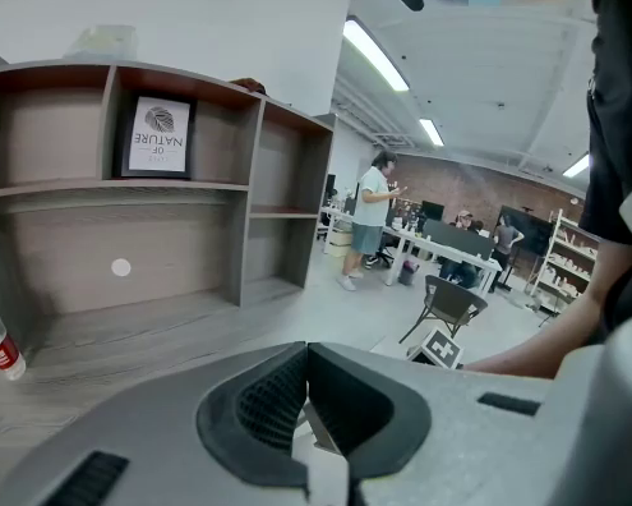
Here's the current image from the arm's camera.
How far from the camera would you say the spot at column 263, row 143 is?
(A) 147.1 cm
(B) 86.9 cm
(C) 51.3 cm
(C) 51.3 cm
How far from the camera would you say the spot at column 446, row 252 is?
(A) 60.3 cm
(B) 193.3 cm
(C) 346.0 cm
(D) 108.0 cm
(B) 193.3 cm
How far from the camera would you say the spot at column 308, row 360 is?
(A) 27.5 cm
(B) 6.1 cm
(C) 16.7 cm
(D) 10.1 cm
(D) 10.1 cm
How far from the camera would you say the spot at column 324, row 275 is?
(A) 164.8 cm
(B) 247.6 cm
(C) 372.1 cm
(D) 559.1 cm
(B) 247.6 cm
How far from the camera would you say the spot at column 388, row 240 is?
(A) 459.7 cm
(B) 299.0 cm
(B) 299.0 cm
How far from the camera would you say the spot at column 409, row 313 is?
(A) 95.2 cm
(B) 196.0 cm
(B) 196.0 cm
